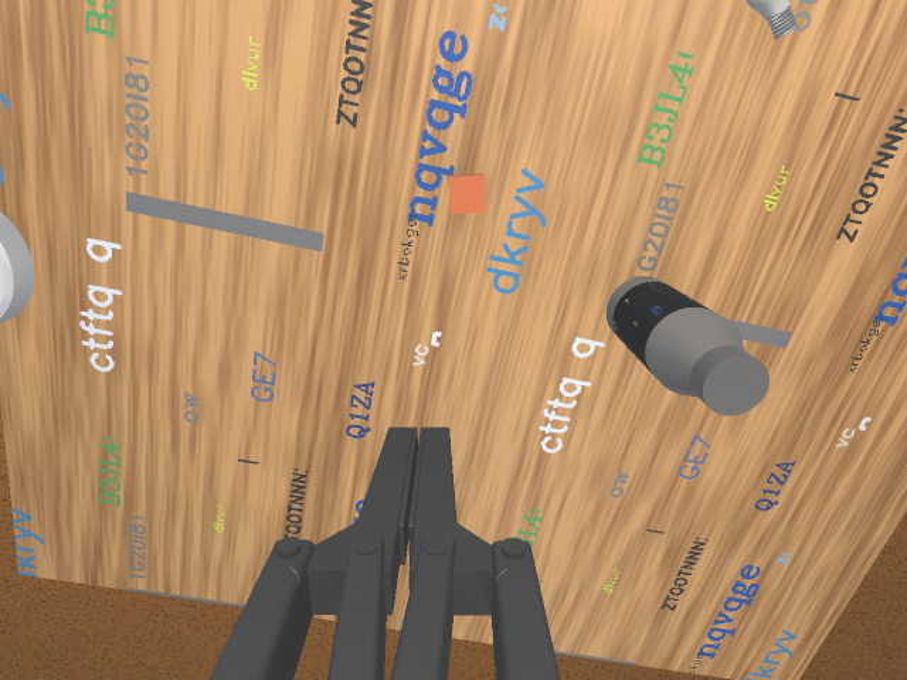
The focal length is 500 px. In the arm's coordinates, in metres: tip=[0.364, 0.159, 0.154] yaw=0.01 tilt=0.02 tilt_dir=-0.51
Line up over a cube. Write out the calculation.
Cube: pixel (466, 193)
Spot straight below the gripper: (434, 283)
Error right in the picture ~ 0.020 m
Error up in the picture ~ 0.060 m
Picture right, in the arm's axes = (cos(yaw), sin(yaw)) = (cos(0.01), sin(0.01)) = (1.000, 0.010)
Picture up, in the arm's axes = (-sin(yaw), cos(yaw)) = (-0.010, 1.000)
Move = error right * picture right + error up * picture up = 0.020 * (1.000, 0.010) + 0.060 * (-0.010, 1.000) = (0.019, 0.060) m
New position = tip + move = (0.364, 0.159) + (0.019, 0.060) = (0.383, 0.219) m
Distance to move = sqrt(0.019**2 + 0.060**2) = 0.063 m
Already lined up (within 0.02 m)? 0.063 >= 0.02, so no
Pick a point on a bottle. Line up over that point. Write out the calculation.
Bottle: pixel (686, 346)
Spot straight below the gripper: (434, 283)
Error right in the picture ~ 0.125 m
Error up in the picture ~ -0.006 m
Picture right, in the arm's axes = (cos(yaw), sin(yaw)) = (cos(0.01), sin(0.01)) = (1.000, 0.010)
Picture up, in the arm's axes = (-sin(yaw), cos(yaw)) = (-0.010, 1.000)
Move = error right * picture right + error up * picture up = 0.125 * (1.000, 0.010) + (-0.006) * (-0.010, 1.000) = (0.125, -0.005) m
New position = tip + move = (0.364, 0.159) + (0.125, -0.005) = (0.489, 0.154) m
Distance to move = sqrt(0.125**2 + (-0.005)**2) = 0.125 m
Already lined up (within 0.02 m)? 0.125 >= 0.02, so no
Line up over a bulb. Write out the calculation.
Bulb: pixel (775, 14)
Spot straight below the gripper: (434, 283)
Error right in the picture ~ 0.184 m
Error up in the picture ~ 0.152 m
Picture right, in the arm's axes = (cos(yaw), sin(yaw)) = (cos(0.01), sin(0.01)) = (1.000, 0.010)
Picture up, in the arm's axes = (-sin(yaw), cos(yaw)) = (-0.010, 1.000)
Move = error right * picture right + error up * picture up = 0.184 * (1.000, 0.010) + 0.152 * (-0.010, 1.000) = (0.182, 0.154) m
New position = tip + move = (0.364, 0.159) + (0.182, 0.154) = (0.546, 0.313) m
Distance to move = sqrt(0.182**2 + 0.154**2) = 0.238 m
Already lined up (within 0.02 m)? 0.238 >= 0.02, so no
